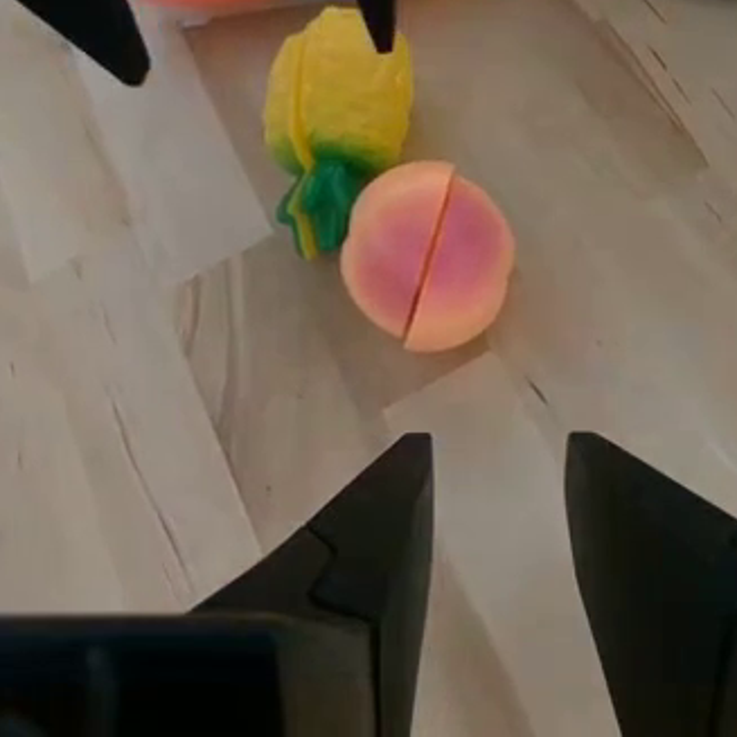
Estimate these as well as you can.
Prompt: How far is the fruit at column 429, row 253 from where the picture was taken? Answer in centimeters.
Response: 19.9 centimeters

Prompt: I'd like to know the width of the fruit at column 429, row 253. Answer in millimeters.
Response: 50 millimeters

